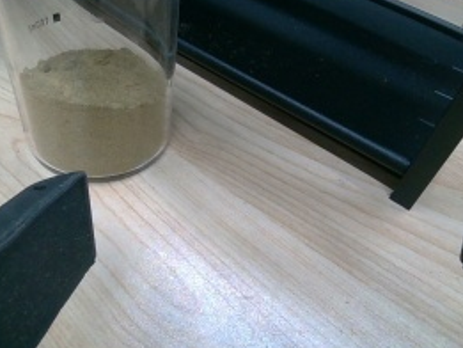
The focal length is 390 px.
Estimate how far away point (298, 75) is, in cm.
21.0
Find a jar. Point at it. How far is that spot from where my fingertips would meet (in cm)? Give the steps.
Where the fingertips would meet: at (273, 180), depth ≈ 11.2 cm
Jar: at (84, 0), depth ≈ 11.2 cm
Forward = object depth - fingertip depth = 11.2 - 11.2 = 0.0 cm
Right of the fingertips ≈ -5.5 cm
Down from the fingertips ≈ -5.2 cm
Straight-line distance = √(forward² + right² + down²) = √(0.0² + (-5.5)² + (-5.2)²) = 7.6 cm
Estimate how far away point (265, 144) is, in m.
0.19
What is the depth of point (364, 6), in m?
0.27
